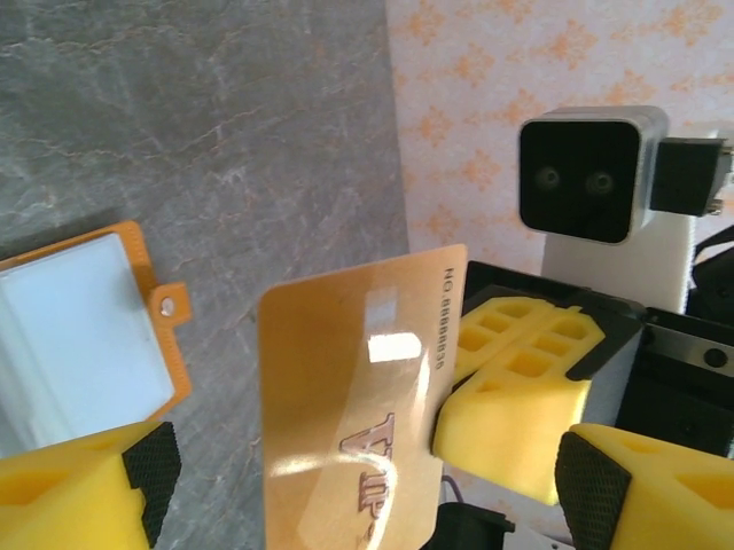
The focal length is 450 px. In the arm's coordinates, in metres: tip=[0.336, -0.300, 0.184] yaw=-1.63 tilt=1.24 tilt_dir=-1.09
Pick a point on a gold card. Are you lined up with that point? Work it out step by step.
Gold card: pixel (344, 401)
Going straight down, the gripper lands at: (367, 442)
Error right in the picture ≈ -0.009 m
Error up in the picture ≈ 0.011 m
Picture right, in the arm's axes = (cos(yaw), sin(yaw)) = (cos(-1.63), sin(-1.63)) = (-0.059, -0.998)
Picture up, in the arm's axes = (-sin(yaw), cos(yaw)) = (0.998, -0.059)
Move = error right · picture right + error up · picture up = -0.009 · (-0.059, -0.998) + 0.011 · (0.998, -0.059) = (0.012, 0.008) m
Goal = tip + move = (0.336, -0.300) + (0.012, 0.008) = (0.348, -0.292) m
Length of the move = √(0.012² + 0.008²) = 0.014 m
Lined up (within 0.02 m)? 0.014 < 0.02, so yes
